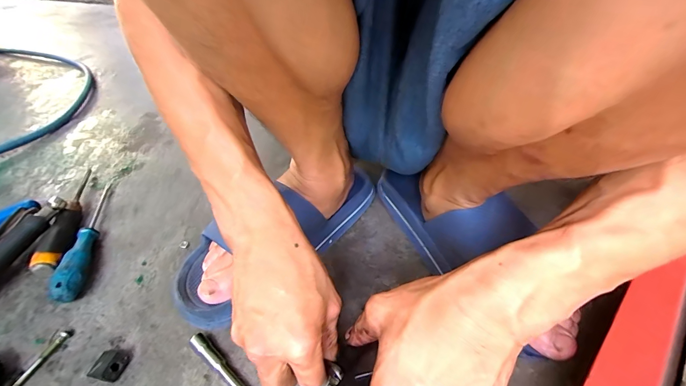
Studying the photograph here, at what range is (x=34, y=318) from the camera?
334 millimetres

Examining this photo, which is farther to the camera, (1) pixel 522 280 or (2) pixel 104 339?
(2) pixel 104 339

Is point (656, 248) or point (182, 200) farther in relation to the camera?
point (182, 200)

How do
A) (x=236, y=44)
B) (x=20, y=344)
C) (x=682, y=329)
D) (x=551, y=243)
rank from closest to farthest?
(x=236, y=44)
(x=551, y=243)
(x=682, y=329)
(x=20, y=344)

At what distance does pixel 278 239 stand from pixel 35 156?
22.02 inches

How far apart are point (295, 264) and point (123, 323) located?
22.4cm

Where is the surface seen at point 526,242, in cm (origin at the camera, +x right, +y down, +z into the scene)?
(11.9, 3.2, 21.1)

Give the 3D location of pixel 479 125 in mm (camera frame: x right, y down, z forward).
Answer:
(69, -34, 164)

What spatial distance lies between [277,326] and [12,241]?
35.6cm

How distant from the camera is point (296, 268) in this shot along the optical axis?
238 mm

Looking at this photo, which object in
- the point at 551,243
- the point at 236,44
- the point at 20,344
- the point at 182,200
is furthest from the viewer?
the point at 182,200

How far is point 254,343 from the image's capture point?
21.9 cm

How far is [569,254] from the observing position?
197 mm

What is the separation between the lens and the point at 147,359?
11.99 inches

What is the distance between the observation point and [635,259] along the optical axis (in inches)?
7.78

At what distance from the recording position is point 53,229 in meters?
0.386

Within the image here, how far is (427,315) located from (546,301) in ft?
0.232

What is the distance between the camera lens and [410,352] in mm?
206

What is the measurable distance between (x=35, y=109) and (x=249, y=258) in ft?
2.377

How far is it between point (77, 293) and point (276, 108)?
30.4 centimetres

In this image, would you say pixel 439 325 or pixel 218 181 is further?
pixel 218 181

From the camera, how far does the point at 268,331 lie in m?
0.221

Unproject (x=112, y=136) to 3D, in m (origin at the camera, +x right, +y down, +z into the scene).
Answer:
(-0.416, -0.102, 0.588)
